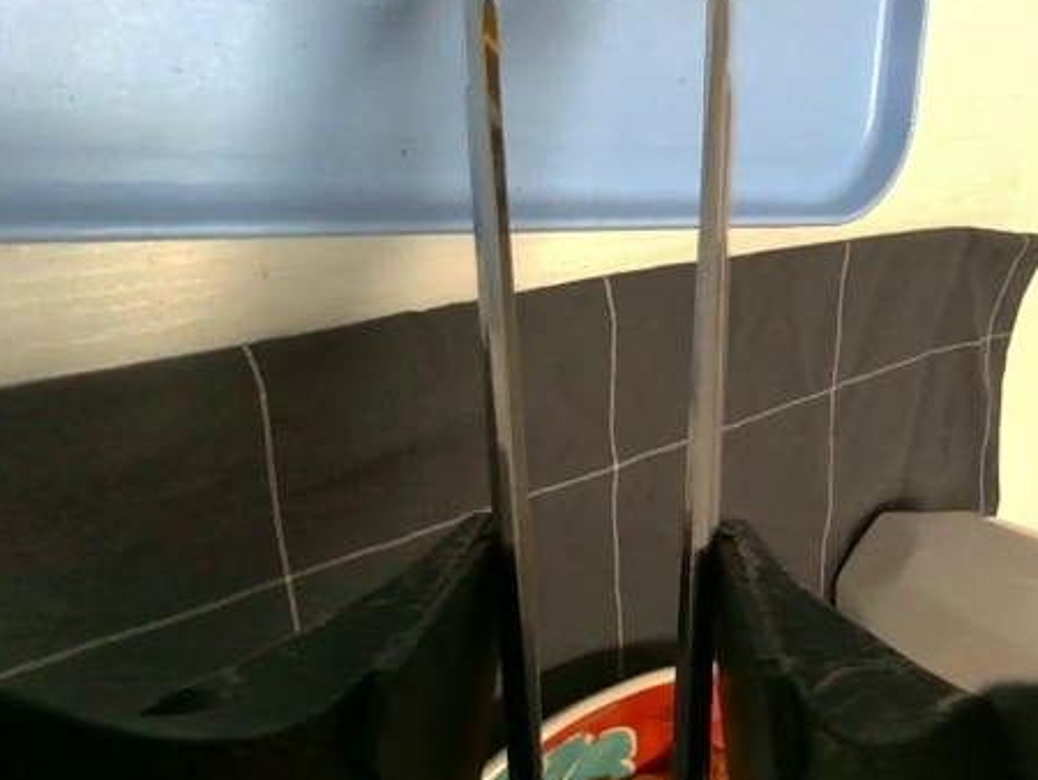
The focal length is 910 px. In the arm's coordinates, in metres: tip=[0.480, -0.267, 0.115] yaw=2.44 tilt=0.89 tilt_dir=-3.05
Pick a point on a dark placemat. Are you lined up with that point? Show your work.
Dark placemat: pixel (137, 525)
Going straight down, the gripper lands at: (372, 422)
Gap right in the image ≈ -0.053 m
Gap up in the image ≈ -0.013 m
Image right, in the arm's axes = (cos(yaw), sin(yaw)) = (cos(2.44), sin(2.44)) = (-0.764, 0.645)
Image up, in the arm's axes = (-sin(yaw), cos(yaw)) = (-0.645, -0.764)
Move = gap right × image right + gap up × image up = -0.053 × (-0.764, 0.645) + (-0.013) × (-0.645, -0.764) = (0.049, -0.024) m
Target = tip + move = (0.480, -0.267) + (0.049, -0.024) = (0.529, -0.291) m
Length of the move = √(0.049² + (-0.024)²) = 0.055 m
Lined up (within 0.02 m)? 0.055 ≥ 0.02, so no
